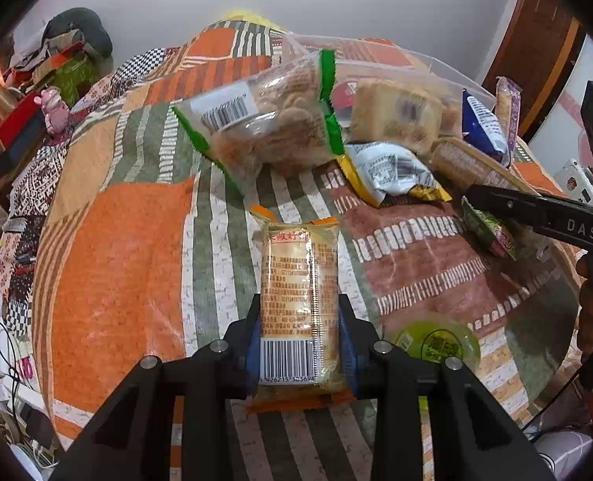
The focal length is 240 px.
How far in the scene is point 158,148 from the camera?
202 millimetres

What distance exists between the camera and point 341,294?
0.368 ft

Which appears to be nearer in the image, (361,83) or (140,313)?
(140,313)

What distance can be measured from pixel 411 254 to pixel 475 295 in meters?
0.05

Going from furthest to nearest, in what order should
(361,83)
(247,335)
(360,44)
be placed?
1. (360,44)
2. (361,83)
3. (247,335)

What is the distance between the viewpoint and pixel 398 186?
15.2 centimetres

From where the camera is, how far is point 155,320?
11.2 cm

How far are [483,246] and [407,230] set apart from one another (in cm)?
6.4

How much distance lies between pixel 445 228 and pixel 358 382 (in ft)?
0.43

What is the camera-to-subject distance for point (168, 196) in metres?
0.17

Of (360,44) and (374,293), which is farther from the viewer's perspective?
(360,44)

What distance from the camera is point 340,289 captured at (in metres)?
0.13

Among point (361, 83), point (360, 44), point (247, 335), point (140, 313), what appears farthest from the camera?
point (360, 44)

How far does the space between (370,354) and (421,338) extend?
0.118 feet

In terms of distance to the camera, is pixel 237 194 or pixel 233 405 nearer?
pixel 233 405

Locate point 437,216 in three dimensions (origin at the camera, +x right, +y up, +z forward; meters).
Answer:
(0.101, 0.018, 0.151)

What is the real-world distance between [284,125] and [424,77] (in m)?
0.16

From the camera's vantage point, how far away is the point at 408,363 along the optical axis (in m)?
0.07

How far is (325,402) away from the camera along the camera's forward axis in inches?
3.54

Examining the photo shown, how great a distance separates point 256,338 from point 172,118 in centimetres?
24.8

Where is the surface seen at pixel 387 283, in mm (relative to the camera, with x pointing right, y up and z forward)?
(54, -25, 134)

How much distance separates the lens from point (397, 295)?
0.13 metres

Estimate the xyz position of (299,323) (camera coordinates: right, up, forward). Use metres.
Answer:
(0.001, -0.034, 0.095)
